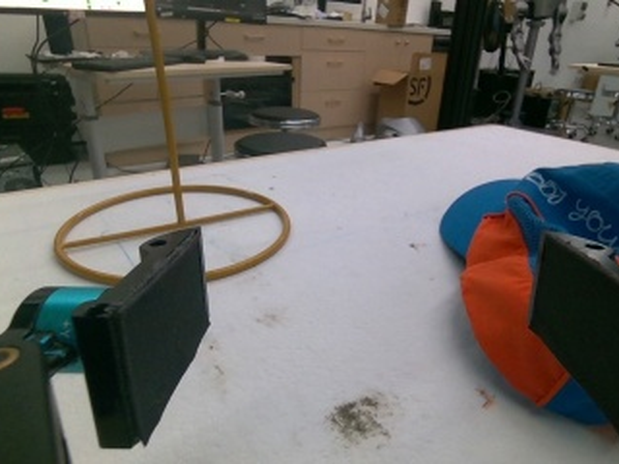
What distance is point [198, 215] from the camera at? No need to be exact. 0.34 metres or so.
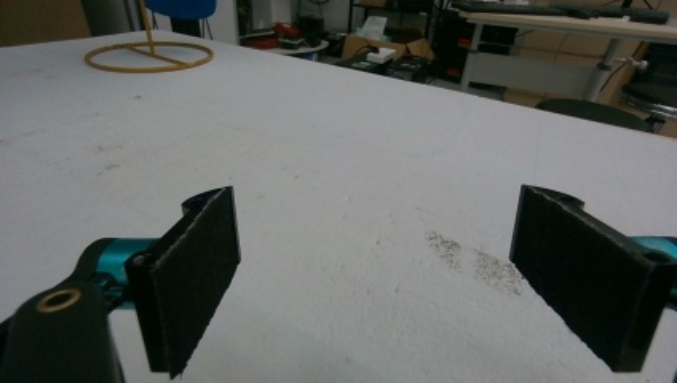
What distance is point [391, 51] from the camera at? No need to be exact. 1.79 metres or so.
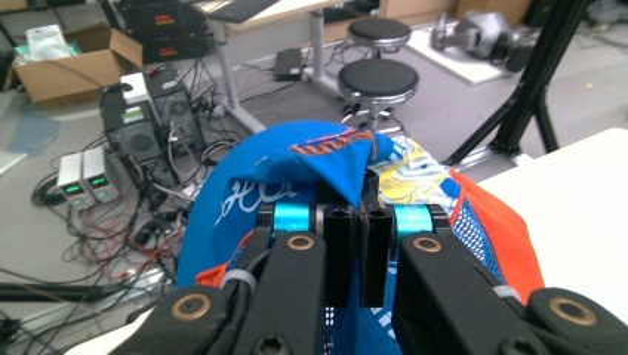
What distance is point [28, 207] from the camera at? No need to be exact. 1.41 metres or so.
